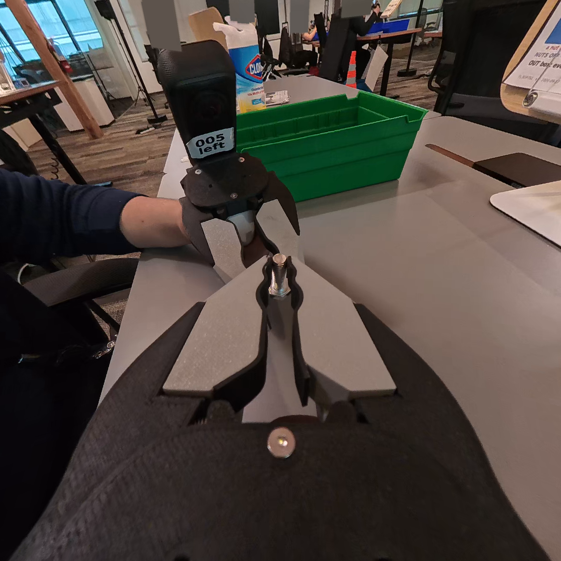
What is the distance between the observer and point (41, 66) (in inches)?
160.67

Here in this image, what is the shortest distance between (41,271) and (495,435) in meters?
2.365

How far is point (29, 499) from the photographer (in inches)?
8.12

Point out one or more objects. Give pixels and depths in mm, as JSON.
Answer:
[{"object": "green bin", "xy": [327, 145], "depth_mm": 340}, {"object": "shank", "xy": [278, 279], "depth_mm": 143}]

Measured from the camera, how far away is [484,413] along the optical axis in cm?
17.1

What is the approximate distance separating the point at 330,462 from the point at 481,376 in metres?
0.211

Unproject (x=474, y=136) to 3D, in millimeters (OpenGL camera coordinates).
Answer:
(425, 314, -515)

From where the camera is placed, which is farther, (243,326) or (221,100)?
(221,100)

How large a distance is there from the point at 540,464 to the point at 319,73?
8.662ft

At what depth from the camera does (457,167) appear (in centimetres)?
42.8

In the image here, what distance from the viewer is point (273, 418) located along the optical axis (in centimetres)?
18.4

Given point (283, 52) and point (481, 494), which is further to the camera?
point (283, 52)

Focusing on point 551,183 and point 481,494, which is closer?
point 481,494

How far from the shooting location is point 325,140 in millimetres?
333

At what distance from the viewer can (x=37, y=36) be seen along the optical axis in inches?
125.62

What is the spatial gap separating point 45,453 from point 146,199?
0.979 ft

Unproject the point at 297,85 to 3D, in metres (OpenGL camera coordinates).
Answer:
(0.085, 1.001, -1.206)

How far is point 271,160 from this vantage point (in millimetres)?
337
